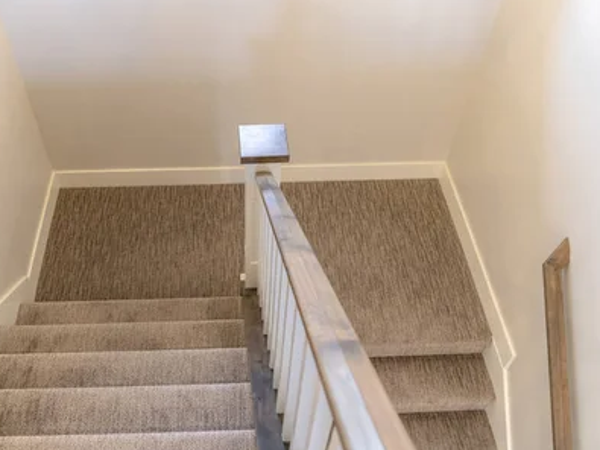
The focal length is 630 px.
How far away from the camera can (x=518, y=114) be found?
2.61 metres

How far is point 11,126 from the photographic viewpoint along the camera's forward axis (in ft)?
8.75

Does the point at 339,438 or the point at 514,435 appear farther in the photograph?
the point at 514,435

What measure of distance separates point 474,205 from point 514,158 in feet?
1.57

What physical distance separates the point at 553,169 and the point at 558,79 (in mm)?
312

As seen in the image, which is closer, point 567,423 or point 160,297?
point 567,423

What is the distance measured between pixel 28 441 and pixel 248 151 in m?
0.98

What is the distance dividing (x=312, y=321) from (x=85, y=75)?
2273mm

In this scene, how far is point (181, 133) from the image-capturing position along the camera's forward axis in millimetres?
3183

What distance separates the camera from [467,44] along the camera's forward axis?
115 inches

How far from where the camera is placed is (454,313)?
2885 mm

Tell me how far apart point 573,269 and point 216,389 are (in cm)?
124

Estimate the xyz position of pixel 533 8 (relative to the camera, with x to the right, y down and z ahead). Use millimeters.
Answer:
(879, -821, 2485)

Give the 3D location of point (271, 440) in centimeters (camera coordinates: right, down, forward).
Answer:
(-8, 59, 174)

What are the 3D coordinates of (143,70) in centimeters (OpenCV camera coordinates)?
(-73, -71, 286)

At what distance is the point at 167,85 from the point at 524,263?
1751 mm

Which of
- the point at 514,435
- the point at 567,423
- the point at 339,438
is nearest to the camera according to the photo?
the point at 339,438

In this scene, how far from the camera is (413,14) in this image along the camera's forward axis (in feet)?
9.17

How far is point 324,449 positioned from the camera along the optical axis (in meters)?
1.08

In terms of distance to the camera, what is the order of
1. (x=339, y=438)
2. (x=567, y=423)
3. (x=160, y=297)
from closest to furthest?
(x=339, y=438) → (x=567, y=423) → (x=160, y=297)

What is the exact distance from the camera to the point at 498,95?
9.31 ft

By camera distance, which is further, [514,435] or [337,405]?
[514,435]

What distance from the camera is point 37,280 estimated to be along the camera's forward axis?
3.03 metres
